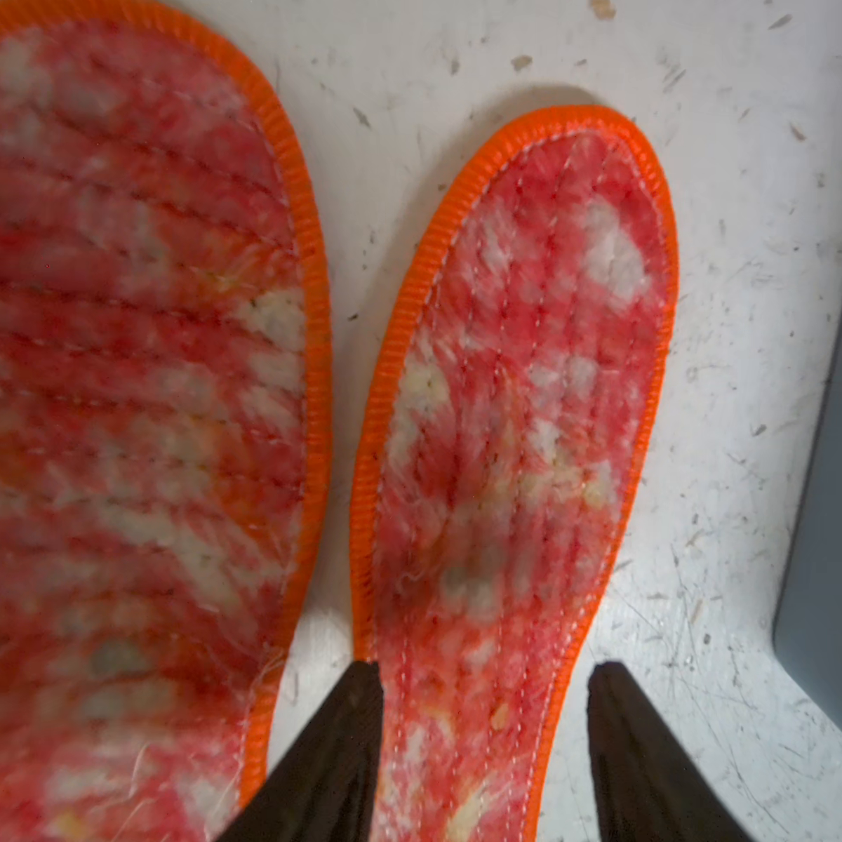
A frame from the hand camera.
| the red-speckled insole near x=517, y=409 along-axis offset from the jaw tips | 1.5 in |
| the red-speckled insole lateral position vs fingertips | 0.3 in to the right |
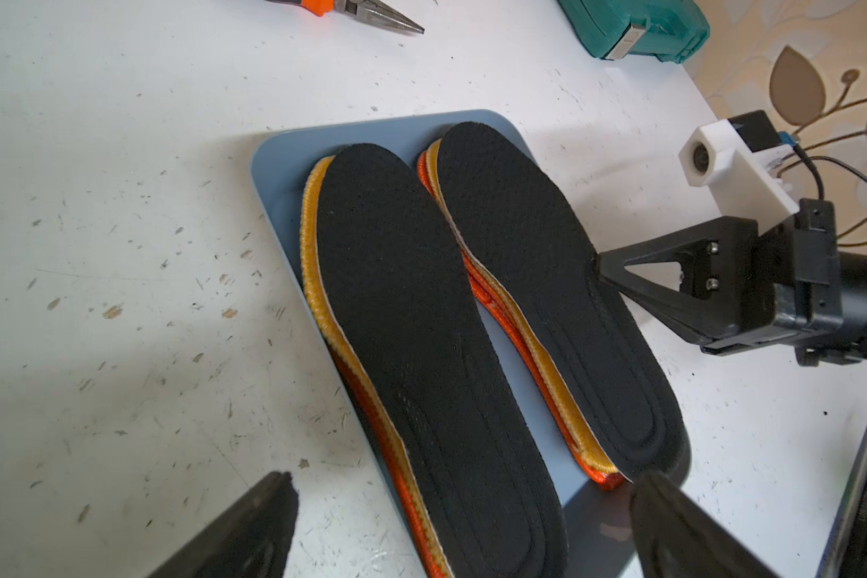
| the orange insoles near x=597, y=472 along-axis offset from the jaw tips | 3.6 in |
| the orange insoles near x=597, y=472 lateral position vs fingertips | 3.3 in to the right |
